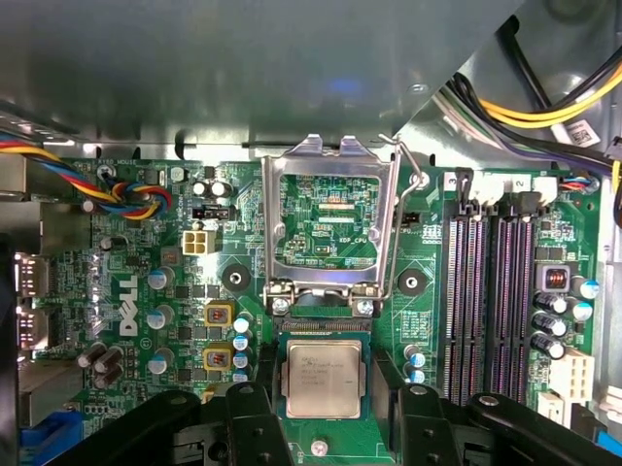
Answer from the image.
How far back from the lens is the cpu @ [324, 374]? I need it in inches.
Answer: 6.1 inches
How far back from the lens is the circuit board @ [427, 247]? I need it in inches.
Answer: 6.4 inches
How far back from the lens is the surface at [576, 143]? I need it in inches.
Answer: 6.6 inches
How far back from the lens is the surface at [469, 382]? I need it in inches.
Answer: 6.4 inches
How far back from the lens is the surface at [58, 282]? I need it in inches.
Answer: 6.5 inches
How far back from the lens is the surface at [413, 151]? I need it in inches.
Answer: 6.7 inches
